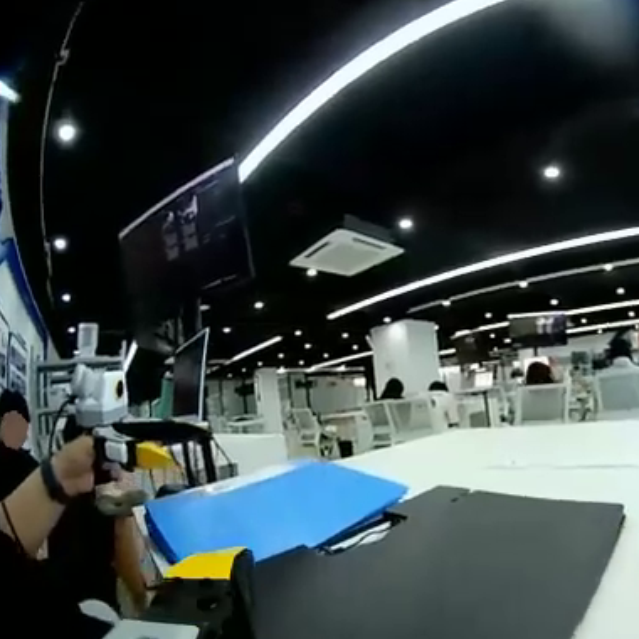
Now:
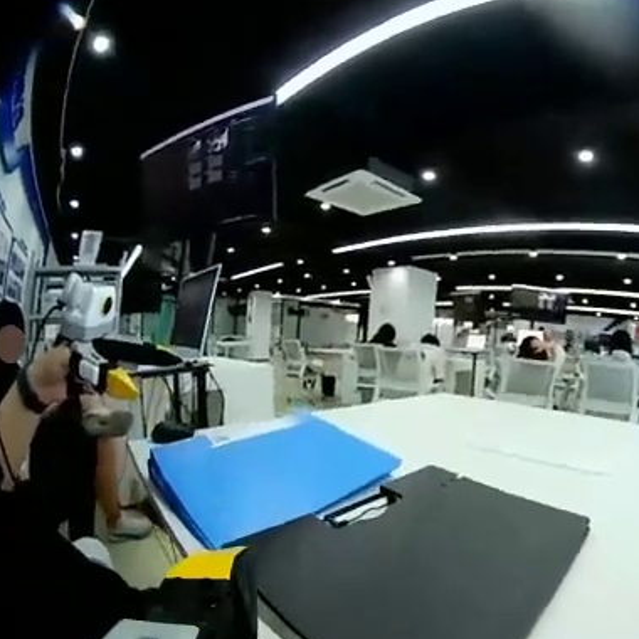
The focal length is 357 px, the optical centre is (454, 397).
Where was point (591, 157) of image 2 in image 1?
[555, 172]
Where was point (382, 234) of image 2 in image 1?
[373, 292]
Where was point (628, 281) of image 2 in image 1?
[621, 291]
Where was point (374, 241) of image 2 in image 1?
[366, 300]
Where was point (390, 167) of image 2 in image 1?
[366, 222]
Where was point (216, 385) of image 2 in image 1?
[226, 459]
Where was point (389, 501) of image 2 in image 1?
[392, 524]
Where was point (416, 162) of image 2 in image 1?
[390, 212]
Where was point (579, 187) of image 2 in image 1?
[550, 205]
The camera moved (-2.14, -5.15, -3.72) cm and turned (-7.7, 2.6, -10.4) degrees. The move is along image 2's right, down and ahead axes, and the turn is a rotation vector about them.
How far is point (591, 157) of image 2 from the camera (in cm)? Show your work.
Match in image 1: (555, 172)
Lens distortion: too large to triangulate
Depth ~ 260.6 cm
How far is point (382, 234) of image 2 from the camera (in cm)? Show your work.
Match in image 1: (373, 292)
Lens distortion: too large to triangulate
Depth ~ 491.2 cm
